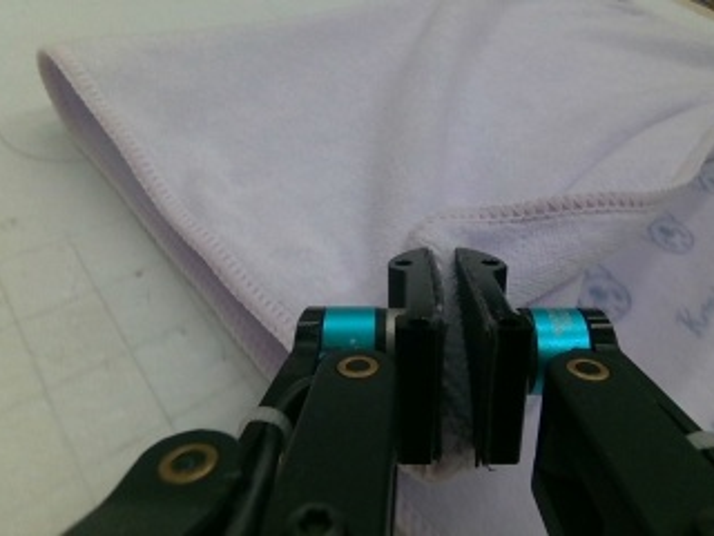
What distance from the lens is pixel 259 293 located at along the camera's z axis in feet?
0.364

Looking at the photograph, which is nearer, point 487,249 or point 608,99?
point 487,249

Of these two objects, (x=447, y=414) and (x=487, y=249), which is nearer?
(x=447, y=414)

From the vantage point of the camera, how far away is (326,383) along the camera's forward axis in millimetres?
67

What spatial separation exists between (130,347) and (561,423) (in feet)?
0.366

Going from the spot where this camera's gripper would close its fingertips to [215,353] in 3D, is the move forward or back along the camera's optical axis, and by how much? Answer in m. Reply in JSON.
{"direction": "forward", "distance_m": 0.020}

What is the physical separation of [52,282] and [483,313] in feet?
0.411

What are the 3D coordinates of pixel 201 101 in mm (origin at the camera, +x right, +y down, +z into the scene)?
(-57, -62, 185)

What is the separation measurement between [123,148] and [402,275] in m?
0.103

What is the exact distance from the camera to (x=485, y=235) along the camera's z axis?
117 mm

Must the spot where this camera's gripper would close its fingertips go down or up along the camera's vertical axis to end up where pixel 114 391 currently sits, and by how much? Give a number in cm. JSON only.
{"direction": "down", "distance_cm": 2.3}

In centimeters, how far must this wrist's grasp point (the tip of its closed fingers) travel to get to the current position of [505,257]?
2.3

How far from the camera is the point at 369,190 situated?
0.172 metres

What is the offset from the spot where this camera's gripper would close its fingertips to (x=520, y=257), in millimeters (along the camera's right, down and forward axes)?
(24, -10, 10)

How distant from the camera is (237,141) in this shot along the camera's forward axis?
17.9 cm

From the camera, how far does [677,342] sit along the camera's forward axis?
151mm

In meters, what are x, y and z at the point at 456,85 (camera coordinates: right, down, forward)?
(0.048, -0.087, 0.229)

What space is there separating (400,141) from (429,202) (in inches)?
1.37

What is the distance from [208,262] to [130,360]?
3.5 cm

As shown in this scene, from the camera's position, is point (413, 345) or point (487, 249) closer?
point (413, 345)

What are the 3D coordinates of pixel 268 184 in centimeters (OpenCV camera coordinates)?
(-3.0, -2.9, 16.9)

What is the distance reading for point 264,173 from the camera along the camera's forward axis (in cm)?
17.2

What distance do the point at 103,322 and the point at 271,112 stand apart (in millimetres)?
100

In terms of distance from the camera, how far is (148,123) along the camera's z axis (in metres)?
0.168

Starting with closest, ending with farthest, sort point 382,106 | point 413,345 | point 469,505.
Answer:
1. point 413,345
2. point 469,505
3. point 382,106

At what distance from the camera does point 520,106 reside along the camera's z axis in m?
0.228

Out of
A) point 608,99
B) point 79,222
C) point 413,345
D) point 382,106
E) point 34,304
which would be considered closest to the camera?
point 413,345
